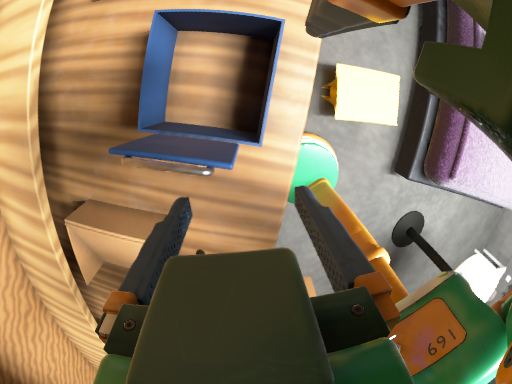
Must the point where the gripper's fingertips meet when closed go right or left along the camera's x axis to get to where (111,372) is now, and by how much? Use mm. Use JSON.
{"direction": "left", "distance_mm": 26}

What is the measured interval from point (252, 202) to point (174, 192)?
159 mm

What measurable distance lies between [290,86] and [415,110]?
48.24 inches

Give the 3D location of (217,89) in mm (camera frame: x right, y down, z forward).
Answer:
(-67, -177, 349)

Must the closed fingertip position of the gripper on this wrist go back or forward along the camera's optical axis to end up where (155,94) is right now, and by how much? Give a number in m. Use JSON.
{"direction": "forward", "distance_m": 0.130}

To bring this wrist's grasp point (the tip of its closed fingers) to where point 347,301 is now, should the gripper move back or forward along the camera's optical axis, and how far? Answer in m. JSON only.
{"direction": "back", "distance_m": 0.113}

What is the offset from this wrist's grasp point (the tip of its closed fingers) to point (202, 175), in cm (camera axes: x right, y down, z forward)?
(-3.3, -2.0, 0.6)

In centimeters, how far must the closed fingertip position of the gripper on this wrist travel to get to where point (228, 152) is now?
7.2

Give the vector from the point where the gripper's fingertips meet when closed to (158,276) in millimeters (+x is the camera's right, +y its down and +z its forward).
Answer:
(-36, 33, -76)

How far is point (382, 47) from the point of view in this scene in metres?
1.01

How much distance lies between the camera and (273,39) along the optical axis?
1.022 feet

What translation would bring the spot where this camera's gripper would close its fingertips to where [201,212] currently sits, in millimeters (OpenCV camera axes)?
(-102, 35, 275)

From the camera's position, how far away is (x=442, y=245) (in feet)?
5.46

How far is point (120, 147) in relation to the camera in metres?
0.18

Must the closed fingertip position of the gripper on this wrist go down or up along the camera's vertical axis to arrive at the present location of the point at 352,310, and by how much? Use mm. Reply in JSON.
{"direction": "down", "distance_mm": 26}

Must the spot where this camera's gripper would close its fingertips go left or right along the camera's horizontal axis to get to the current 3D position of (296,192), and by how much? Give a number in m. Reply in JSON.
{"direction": "right", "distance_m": 0.040}

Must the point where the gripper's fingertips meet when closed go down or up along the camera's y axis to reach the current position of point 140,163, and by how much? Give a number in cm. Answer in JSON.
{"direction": "up", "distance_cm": 3.1}

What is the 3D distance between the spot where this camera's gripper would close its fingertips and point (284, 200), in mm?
277

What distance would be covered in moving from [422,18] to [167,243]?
1.82 metres

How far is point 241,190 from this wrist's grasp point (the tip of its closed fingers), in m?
0.26
